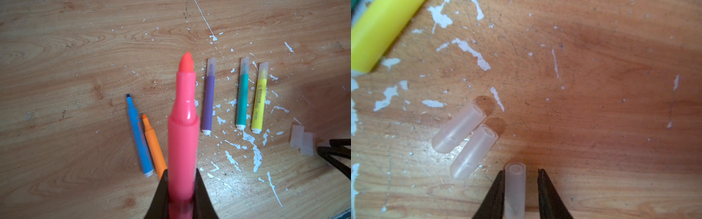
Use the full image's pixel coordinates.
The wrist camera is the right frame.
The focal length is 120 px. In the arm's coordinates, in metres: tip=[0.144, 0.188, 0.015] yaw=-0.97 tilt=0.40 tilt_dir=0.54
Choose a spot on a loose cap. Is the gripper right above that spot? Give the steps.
Loose cap: pixel (515, 189)
Spot straight below the gripper: (521, 176)
Offset right in the image ≈ -0.005 m
Offset up in the image ≈ -0.005 m
Image right, in the arm's axes = (cos(yaw), sin(yaw)) = (cos(-0.97), sin(-0.97)) = (0.565, -0.825)
Image up, in the arm's axes = (-sin(yaw), cos(yaw)) = (0.825, 0.565)
Move = offset right · image right + offset up · image up = -0.005 · (0.565, -0.825) + (-0.005) · (0.825, 0.565) = (-0.007, 0.001) m
Target = tip + move = (0.144, 0.188) + (-0.007, 0.001) = (0.137, 0.189) m
Length of the move = √((-0.007)² + 0.001²) = 0.007 m
Lined up (within 0.02 m)? 0.007 < 0.02, so yes
